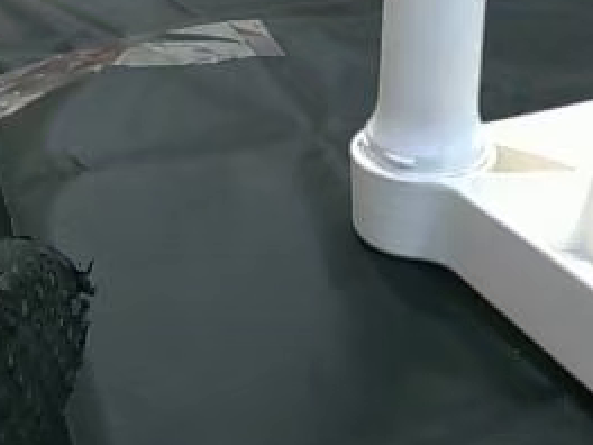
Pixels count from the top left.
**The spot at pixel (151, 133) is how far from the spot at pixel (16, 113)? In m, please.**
0.083 m

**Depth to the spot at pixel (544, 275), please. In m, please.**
0.315 m

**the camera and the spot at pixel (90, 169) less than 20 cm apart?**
no

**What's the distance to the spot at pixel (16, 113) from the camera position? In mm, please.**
497 mm

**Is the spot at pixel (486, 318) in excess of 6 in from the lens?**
yes

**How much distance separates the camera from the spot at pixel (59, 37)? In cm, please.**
59.9 cm

